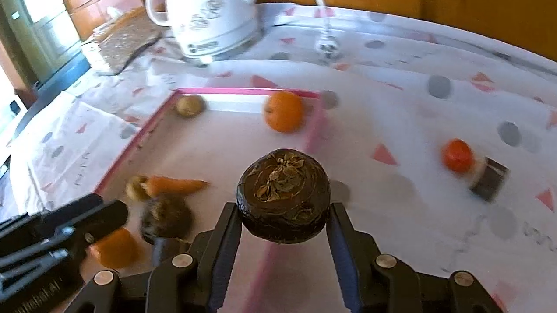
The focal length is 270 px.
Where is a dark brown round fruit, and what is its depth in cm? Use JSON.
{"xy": [283, 198], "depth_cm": 10.7}
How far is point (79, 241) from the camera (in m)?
0.102
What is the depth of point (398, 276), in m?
0.067
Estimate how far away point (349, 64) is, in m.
0.319
